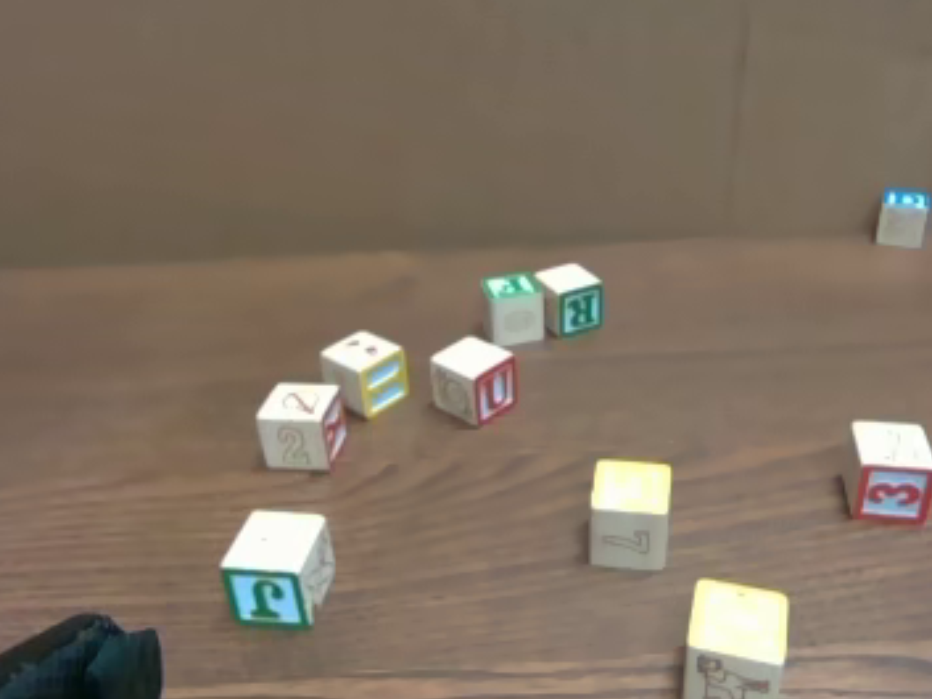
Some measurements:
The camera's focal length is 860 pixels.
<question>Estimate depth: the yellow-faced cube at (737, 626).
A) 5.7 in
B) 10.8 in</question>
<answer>B) 10.8 in</answer>
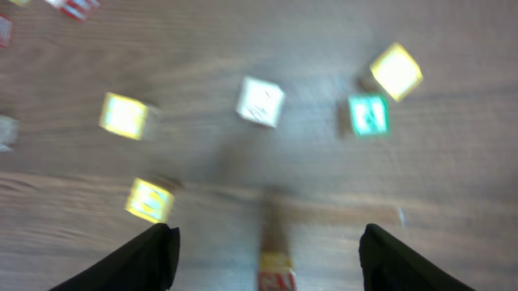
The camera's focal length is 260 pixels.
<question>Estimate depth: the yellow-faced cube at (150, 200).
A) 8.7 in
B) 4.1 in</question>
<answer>A) 8.7 in</answer>
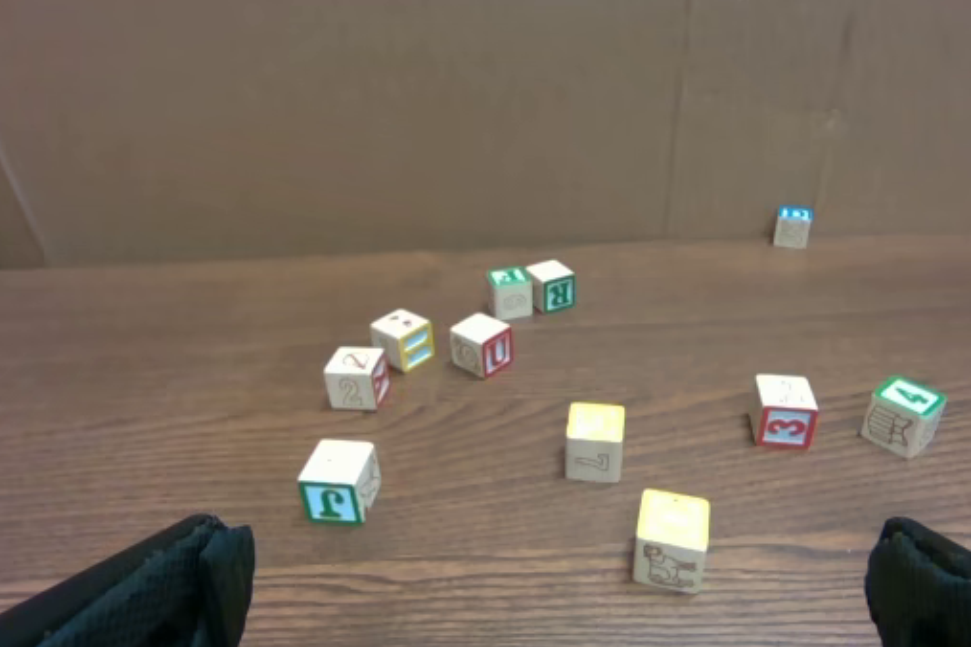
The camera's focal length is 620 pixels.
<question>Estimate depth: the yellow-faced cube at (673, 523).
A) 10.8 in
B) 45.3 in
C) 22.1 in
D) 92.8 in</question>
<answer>A) 10.8 in</answer>
